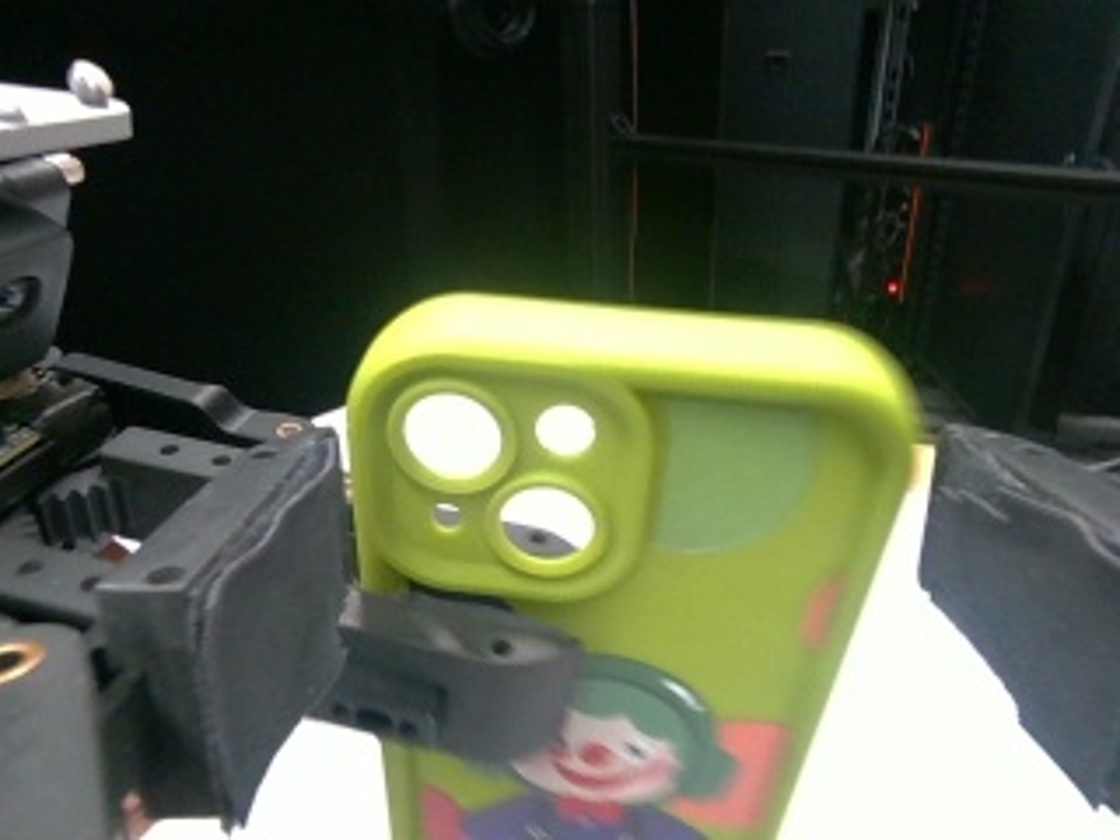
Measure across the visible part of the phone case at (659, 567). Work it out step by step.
Physical size ≈ 6.1 cm
Endpoints: (362, 567), (873, 567)
Size in the image = 873 − 362 = 511 px
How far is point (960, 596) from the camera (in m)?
0.104
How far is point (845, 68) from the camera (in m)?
1.347
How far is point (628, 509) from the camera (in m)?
0.083
